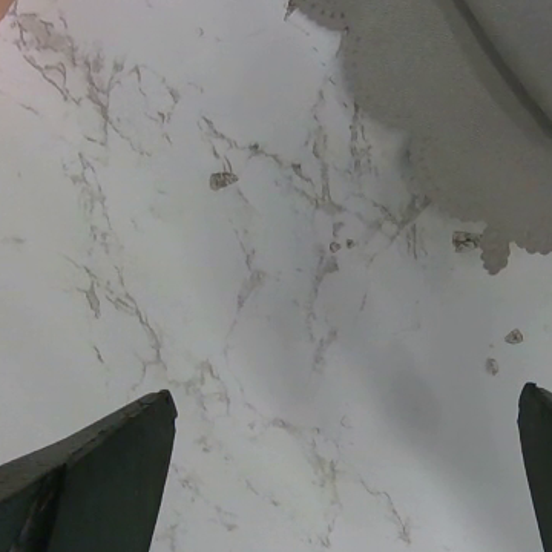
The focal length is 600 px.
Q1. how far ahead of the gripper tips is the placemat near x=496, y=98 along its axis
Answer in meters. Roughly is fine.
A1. 0.08 m

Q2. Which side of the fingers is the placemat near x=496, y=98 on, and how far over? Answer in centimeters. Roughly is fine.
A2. Right by 4 cm

